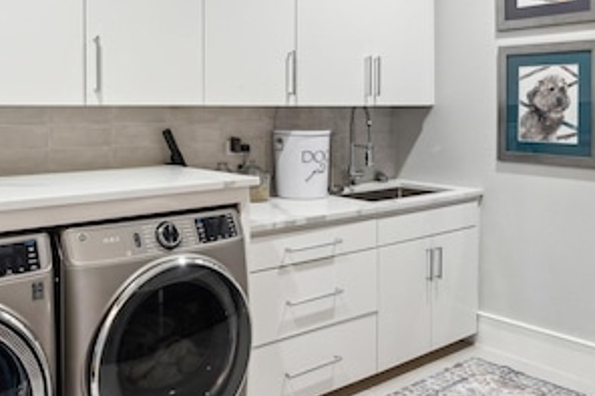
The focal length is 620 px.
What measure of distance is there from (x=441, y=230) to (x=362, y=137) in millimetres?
705

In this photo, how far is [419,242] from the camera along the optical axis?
9.92ft

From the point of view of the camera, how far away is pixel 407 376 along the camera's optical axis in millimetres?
3078

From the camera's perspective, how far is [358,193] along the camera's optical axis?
330 centimetres

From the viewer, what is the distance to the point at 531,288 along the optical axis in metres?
3.24

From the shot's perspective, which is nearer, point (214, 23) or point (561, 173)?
point (214, 23)

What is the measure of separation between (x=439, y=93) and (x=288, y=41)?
3.65 feet

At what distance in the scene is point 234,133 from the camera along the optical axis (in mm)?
2958

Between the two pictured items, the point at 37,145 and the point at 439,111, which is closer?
the point at 37,145

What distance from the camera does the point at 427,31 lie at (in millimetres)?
3367

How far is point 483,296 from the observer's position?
11.3 feet

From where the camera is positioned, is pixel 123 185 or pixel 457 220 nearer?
pixel 123 185

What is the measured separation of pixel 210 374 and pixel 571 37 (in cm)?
219

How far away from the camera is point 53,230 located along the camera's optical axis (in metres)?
1.76

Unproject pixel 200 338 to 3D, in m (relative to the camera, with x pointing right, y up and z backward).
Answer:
(-0.32, -0.44, -2.04)

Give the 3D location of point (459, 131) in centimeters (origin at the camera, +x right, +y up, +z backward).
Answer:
(85, 37, -340)

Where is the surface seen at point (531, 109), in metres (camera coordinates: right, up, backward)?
(1.11, 0.44, -3.10)

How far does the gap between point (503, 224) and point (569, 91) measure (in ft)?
2.41

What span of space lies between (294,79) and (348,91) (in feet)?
1.18

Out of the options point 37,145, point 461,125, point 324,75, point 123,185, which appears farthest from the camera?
point 461,125

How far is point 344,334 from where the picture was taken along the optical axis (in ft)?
8.93

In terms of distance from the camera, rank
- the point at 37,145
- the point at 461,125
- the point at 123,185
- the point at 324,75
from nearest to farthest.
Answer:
the point at 123,185, the point at 37,145, the point at 324,75, the point at 461,125

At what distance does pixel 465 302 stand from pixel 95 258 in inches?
85.2
